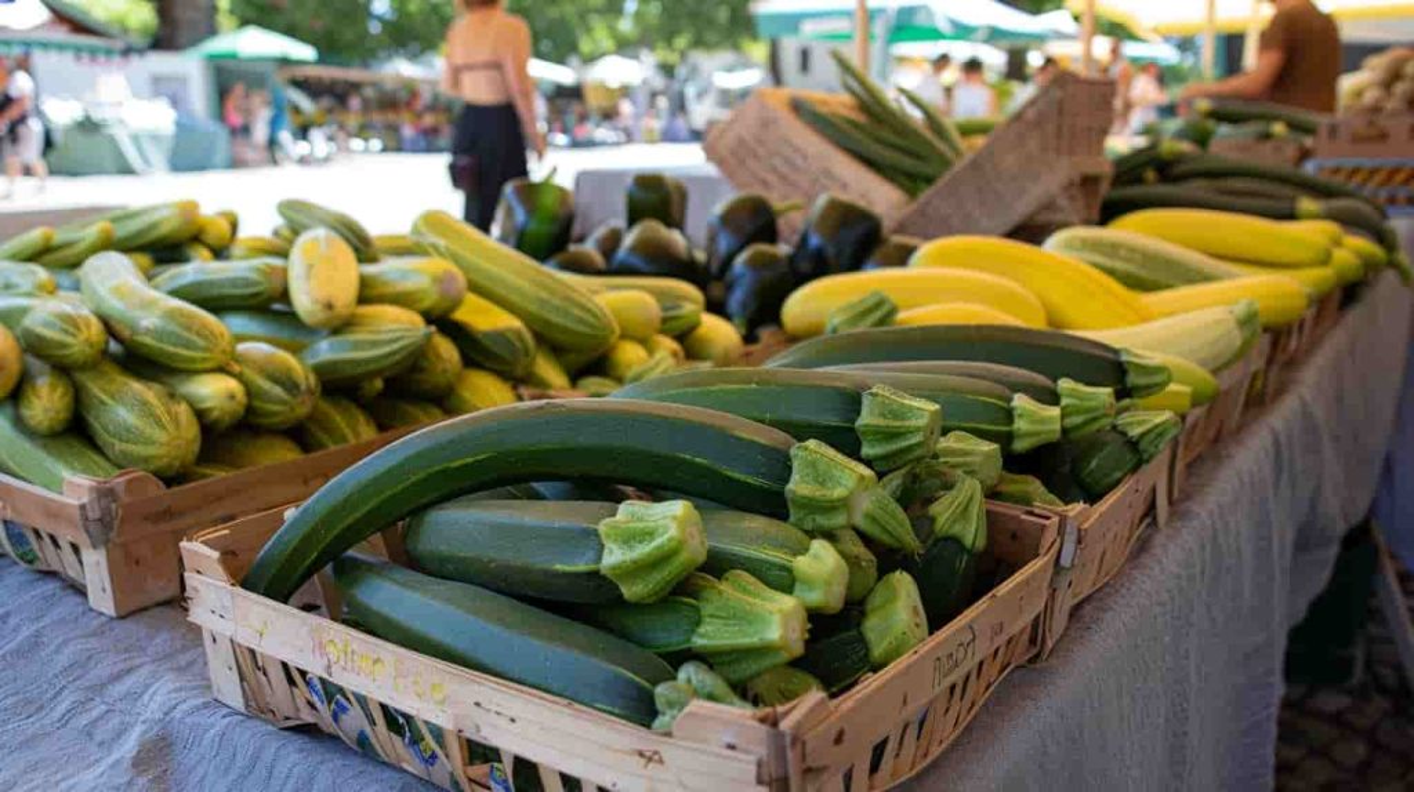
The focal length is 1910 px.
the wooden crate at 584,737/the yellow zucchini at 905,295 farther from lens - The yellow zucchini
